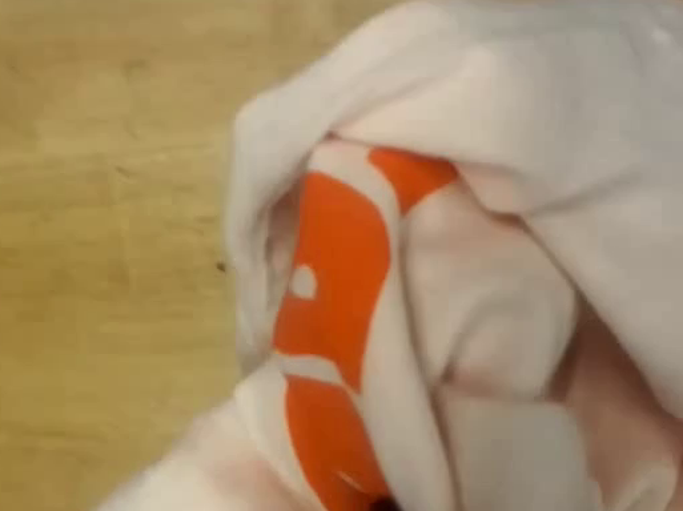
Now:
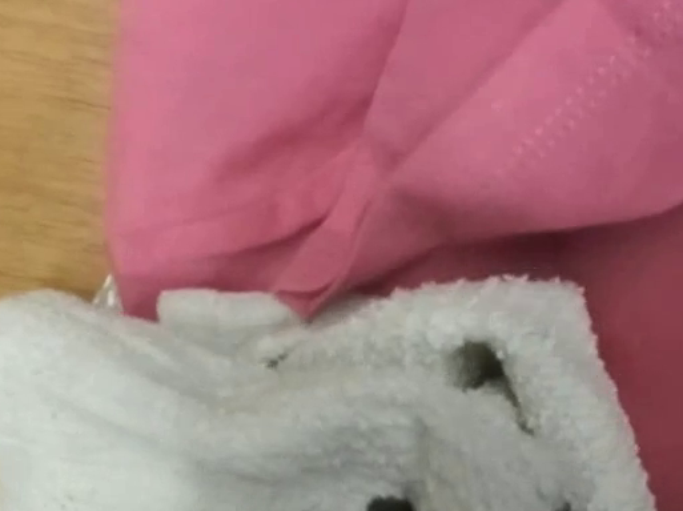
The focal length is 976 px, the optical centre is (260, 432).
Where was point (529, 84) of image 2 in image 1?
out of view
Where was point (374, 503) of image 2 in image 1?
moved
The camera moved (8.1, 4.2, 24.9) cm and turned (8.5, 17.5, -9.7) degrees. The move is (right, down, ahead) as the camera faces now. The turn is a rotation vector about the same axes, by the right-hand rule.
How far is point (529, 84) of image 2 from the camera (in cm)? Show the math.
Same point in image 1: out of view, so can't triangulate
Depth by eye ≈ 16.4 cm
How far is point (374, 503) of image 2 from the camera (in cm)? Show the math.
Same point in image 1: it moved, so can't triangulate
Depth by eye ≈ 16.4 cm
